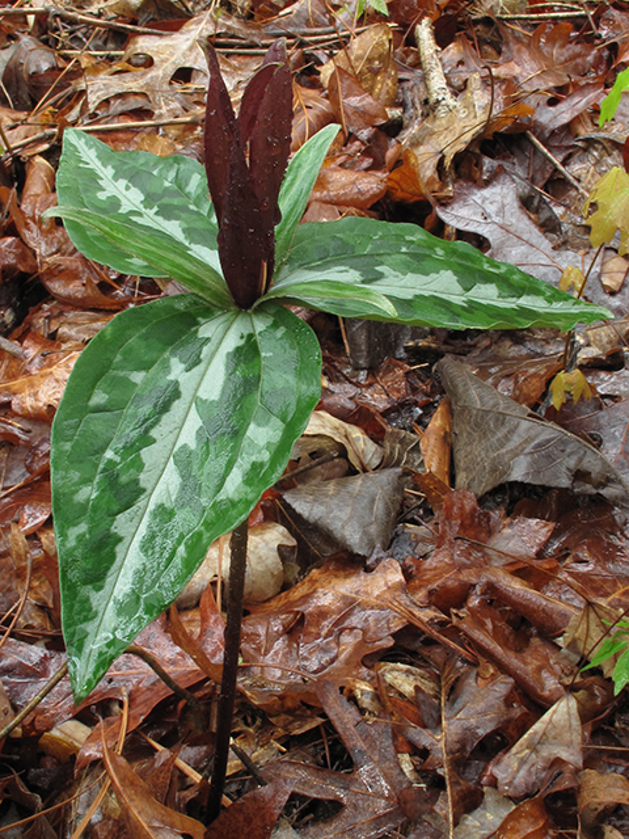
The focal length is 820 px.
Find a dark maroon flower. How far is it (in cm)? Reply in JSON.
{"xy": [249, 169], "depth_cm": 23.0}
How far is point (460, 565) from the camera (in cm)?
34.8
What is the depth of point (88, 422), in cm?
21.7
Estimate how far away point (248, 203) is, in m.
0.227
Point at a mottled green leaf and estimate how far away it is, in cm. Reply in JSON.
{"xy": [165, 456], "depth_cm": 21.6}
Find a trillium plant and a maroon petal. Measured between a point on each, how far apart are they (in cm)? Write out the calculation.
Trillium plant: at (224, 346), depth ≈ 23.6 cm
Maroon petal: at (267, 138), depth ≈ 22.5 cm
Offset in the image plane ≈ 5.8 cm
Depth offset = 23.6 − 22.5 = 1.1 cm
Straight-line distance = √(offset in the image plane² + depth offset²) = √(5.8² + 1.1²) = 5.9 cm
